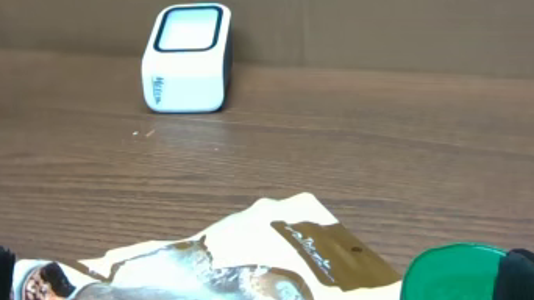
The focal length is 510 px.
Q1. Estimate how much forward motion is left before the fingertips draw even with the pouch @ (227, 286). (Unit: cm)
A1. roughly 15.5 centimetres

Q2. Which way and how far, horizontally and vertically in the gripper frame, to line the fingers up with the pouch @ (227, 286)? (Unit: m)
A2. 0.018 metres to the left and 0.164 metres down

